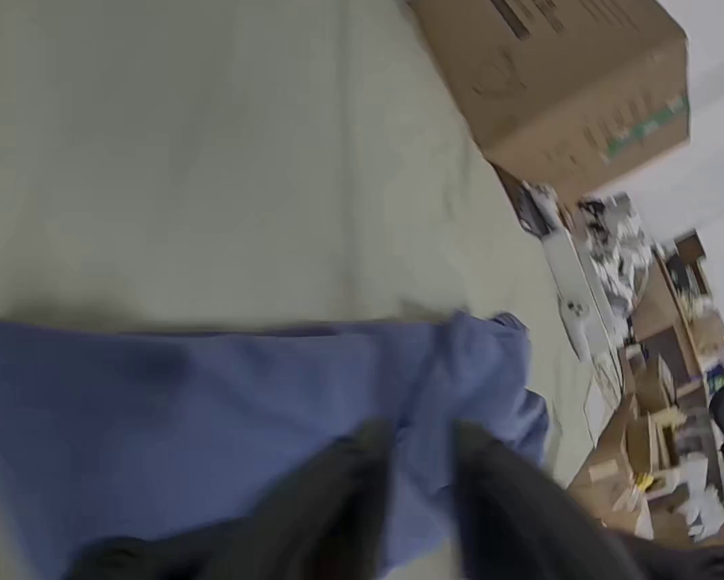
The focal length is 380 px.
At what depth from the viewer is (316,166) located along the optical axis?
322 mm

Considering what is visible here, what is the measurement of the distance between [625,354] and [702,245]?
6.777ft

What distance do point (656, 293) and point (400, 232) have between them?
1628 millimetres

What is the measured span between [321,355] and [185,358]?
0.082 metres

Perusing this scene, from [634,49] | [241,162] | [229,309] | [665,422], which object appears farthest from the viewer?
[665,422]

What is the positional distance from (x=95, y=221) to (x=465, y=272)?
380mm

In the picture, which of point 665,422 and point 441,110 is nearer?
point 441,110

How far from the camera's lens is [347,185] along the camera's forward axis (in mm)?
344

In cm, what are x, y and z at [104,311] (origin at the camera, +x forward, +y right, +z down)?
(16.5, -12.7, 1.3)

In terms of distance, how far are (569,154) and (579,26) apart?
30.1 centimetres

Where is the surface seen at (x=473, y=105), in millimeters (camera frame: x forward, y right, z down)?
(739, 233, -398)

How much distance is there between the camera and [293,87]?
34.1 centimetres

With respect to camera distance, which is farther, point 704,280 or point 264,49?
point 704,280

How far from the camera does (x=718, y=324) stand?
1.691m

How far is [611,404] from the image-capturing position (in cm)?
71.5

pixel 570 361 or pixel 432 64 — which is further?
pixel 432 64

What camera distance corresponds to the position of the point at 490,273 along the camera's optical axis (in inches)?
19.75

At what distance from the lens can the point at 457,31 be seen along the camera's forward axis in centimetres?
77.3

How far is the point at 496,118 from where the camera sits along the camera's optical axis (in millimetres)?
700

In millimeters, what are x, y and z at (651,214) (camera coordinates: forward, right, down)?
(2214, 2097, -526)

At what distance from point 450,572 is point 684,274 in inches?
104.27

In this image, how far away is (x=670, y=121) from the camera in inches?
26.48

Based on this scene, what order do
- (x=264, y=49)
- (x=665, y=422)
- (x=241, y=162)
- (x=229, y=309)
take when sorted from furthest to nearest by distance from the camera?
(x=665, y=422) → (x=264, y=49) → (x=241, y=162) → (x=229, y=309)
